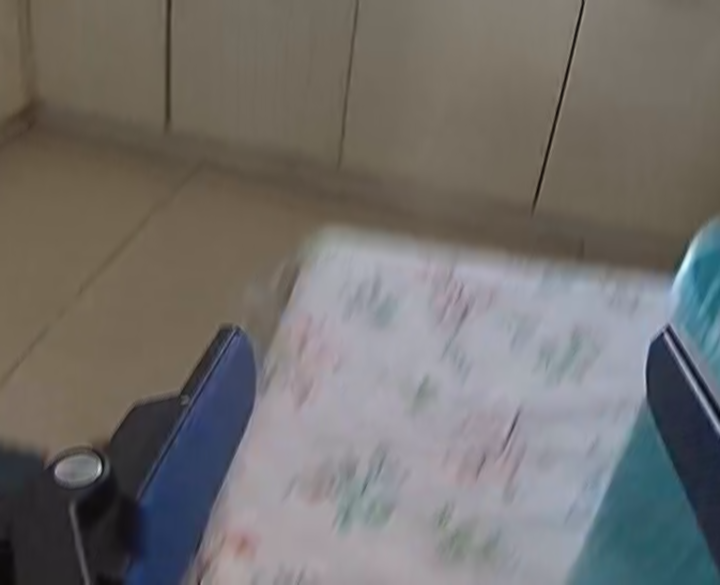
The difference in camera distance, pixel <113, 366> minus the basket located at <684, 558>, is 72.6 cm.
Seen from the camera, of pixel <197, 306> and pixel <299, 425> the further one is pixel <197, 306>.
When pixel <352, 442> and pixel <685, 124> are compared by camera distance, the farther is pixel <685, 124>.
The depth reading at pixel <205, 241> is 113.1 cm.
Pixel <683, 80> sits 94.2 cm from the camera.
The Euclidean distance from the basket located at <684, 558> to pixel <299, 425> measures 19.0 cm.
